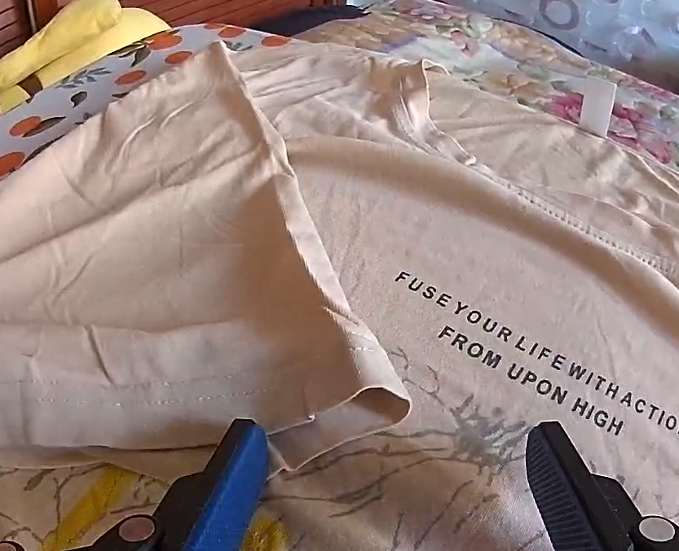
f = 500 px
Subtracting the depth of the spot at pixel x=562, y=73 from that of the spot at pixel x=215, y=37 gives -63.7 cm.
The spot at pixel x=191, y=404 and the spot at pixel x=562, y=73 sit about 108.1 cm from each other.
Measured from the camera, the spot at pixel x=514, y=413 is 13.0 cm away.
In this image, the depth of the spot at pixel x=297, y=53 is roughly 28.4 cm.
